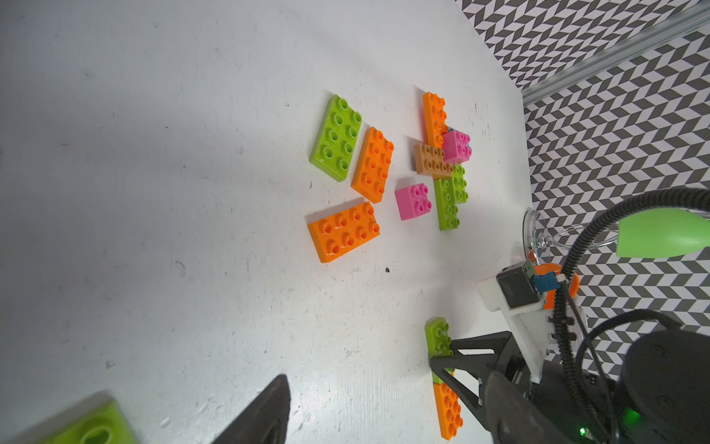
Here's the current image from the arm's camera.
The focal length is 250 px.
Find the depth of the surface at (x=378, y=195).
0.246 meters
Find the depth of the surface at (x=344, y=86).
0.238 meters
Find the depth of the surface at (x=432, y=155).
0.298 meters
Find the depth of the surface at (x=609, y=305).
0.611 meters
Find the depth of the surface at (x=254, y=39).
0.181 meters
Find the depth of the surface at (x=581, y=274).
0.653 meters
